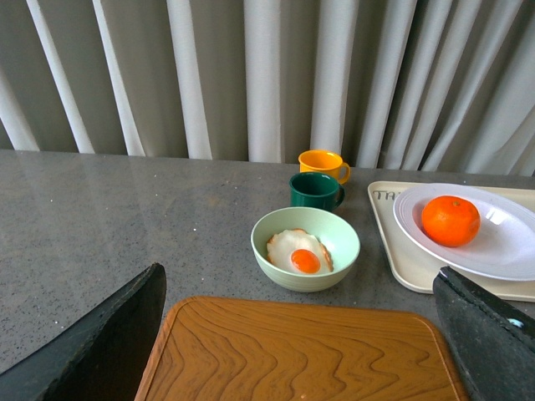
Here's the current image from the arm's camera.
the pale green bowl located at x=335, y=233 forward offset from the jaw tips along the gripper's axis - 0.285 m.
fingertips → the orange located at x=450, y=217 - 0.415 m.
gripper lateral delta to the pale green bowl located at x=335, y=233 - 0.082 m to the right.
